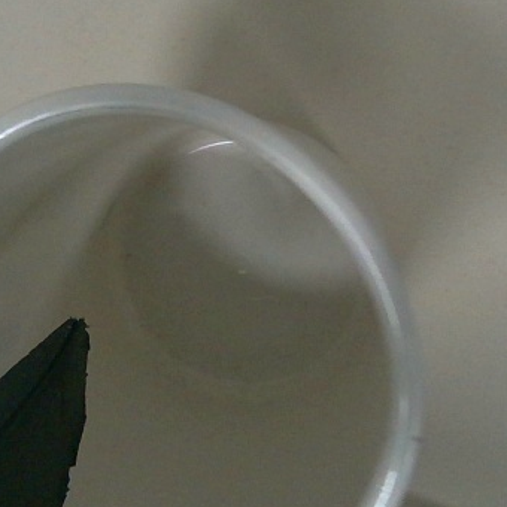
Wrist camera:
From the camera's perspective on the wrist, up or down to point at the beige plate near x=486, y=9? Reply in plain English.

Looks like up.

Need depth of the beige plate from the camera. Reply in plain English.

Roughly 16.1 cm from the viewpoint.

How far to the left or right of where the gripper is pointing is the beige plate? Reply in plain English.

For the beige plate: 5.4 cm to the right.

